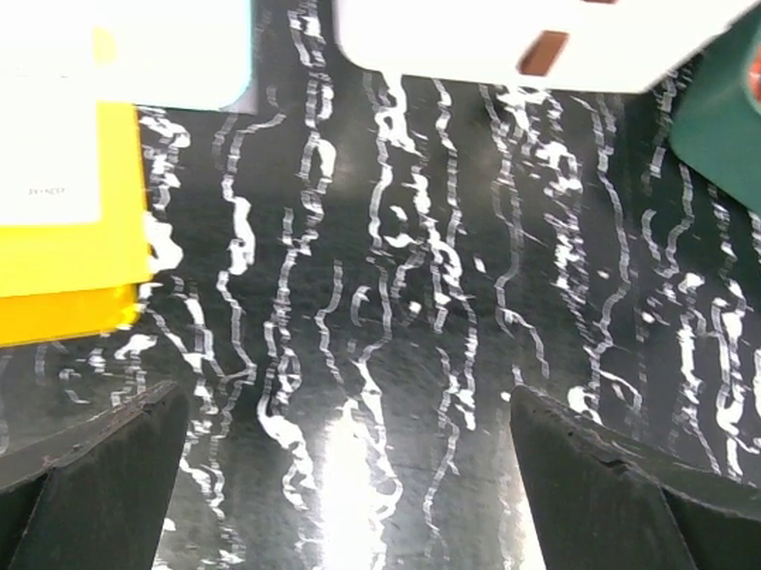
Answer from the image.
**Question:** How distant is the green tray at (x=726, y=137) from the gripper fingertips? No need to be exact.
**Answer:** 40 centimetres.

